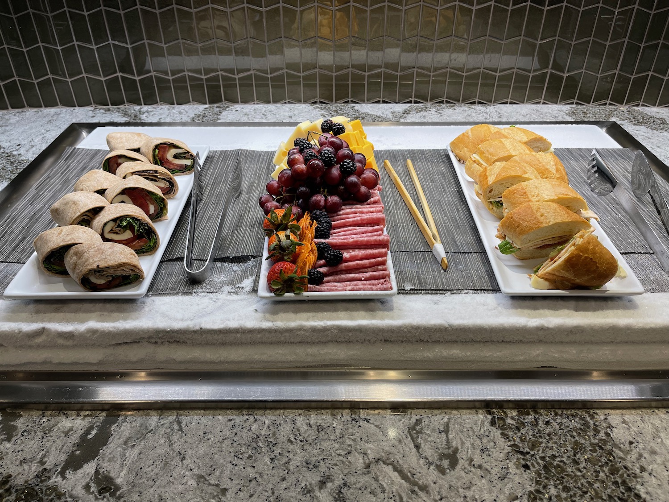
The crusty bread roll at 539,229 is approximately 5.8 cm in width.
The longest measurement of the baguette sandwich at 545,196 is around 9.1 cm.
In the real world, the longest dimension of the crusty bread roll at 539,229 is about 9.5 cm.
The baguette sandwich at 545,196 appears at a camera distance of 74.7 cm.
A string stretched from the metal serving tongs at 192,219 to the white ceramic plate at 73,290 would measure 15.0 cm.
The real width of the metal serving tongs at 192,219 is roughly 3.9 cm.
